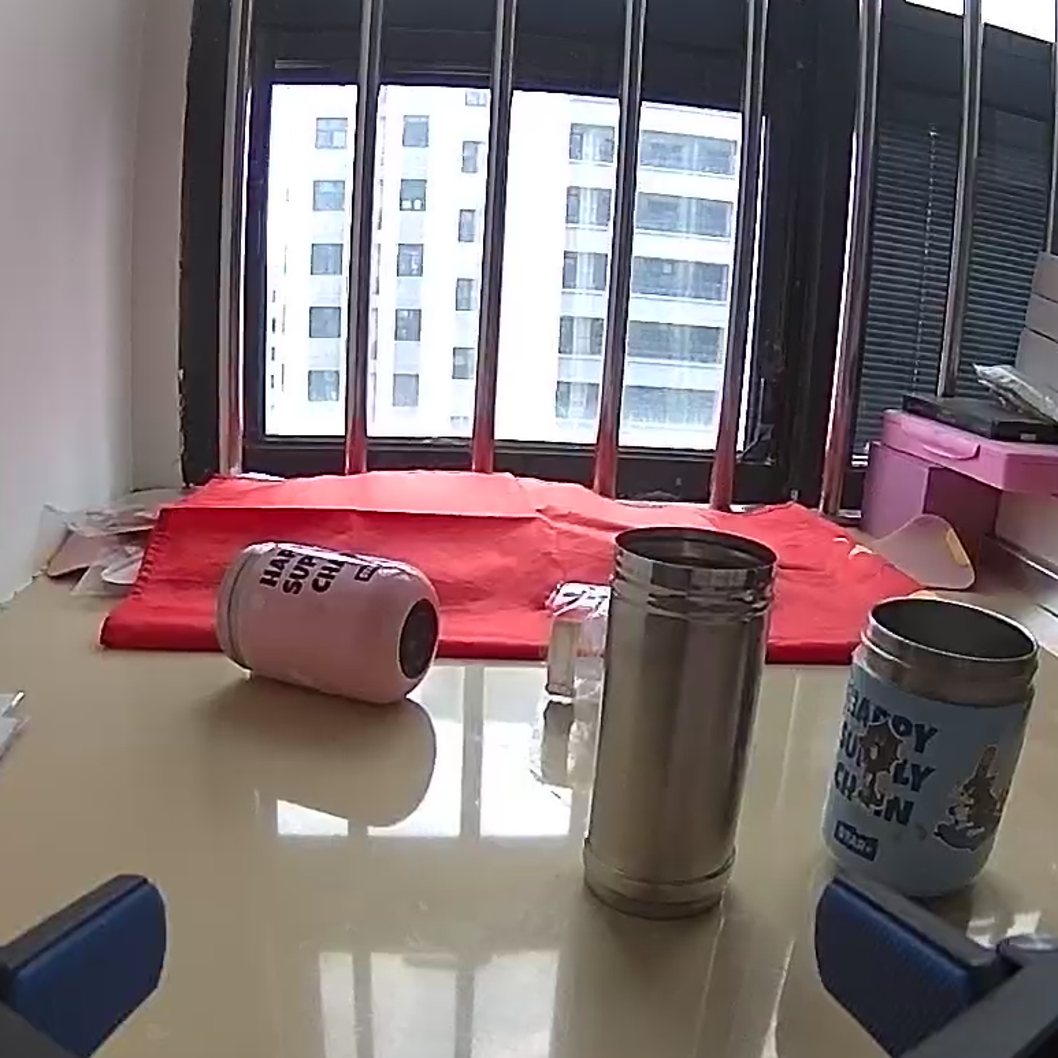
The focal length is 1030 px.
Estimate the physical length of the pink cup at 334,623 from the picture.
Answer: 13.1 cm.
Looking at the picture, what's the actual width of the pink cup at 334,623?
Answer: 7.8 cm.
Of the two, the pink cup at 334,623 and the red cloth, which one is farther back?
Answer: The red cloth.
